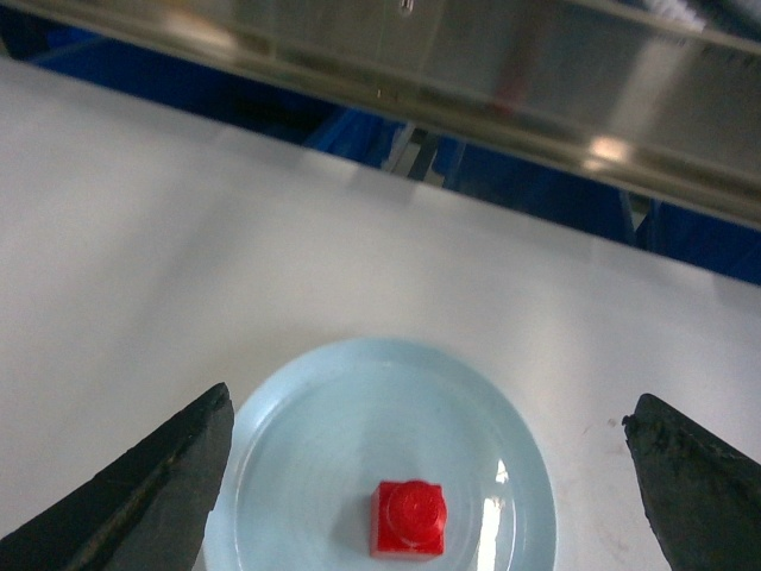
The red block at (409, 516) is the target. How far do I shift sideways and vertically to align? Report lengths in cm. 0.2 left / 11.2 down
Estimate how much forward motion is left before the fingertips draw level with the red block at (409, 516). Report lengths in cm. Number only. 5.1
